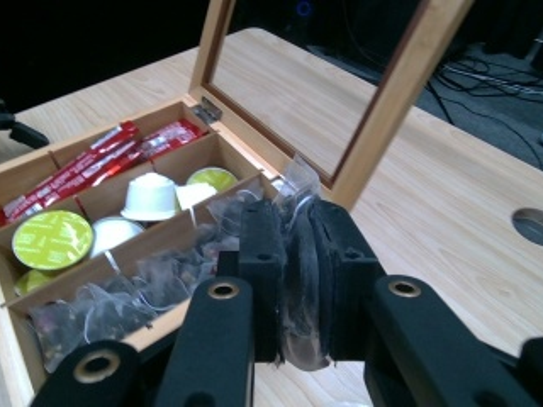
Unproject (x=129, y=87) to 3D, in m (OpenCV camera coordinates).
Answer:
(-0.211, -0.173, 0.539)

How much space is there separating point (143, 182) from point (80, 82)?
4.099 ft

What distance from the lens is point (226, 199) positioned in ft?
0.971

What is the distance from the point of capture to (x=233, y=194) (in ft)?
0.993

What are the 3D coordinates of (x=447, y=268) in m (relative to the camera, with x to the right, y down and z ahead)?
(0.160, 0.060, 0.341)

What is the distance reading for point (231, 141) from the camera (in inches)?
13.37

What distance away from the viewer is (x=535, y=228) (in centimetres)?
38.4

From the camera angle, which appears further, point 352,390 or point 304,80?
point 304,80

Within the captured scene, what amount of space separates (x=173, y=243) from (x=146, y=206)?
0.038 meters

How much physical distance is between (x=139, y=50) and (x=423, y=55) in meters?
1.391

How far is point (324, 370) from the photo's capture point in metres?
0.279

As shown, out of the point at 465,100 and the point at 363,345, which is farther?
the point at 465,100

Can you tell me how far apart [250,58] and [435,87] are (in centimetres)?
163.5

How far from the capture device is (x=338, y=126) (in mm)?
293

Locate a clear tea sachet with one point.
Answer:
[301, 255]

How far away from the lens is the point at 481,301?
1.049 feet

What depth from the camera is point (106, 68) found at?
1.347 meters
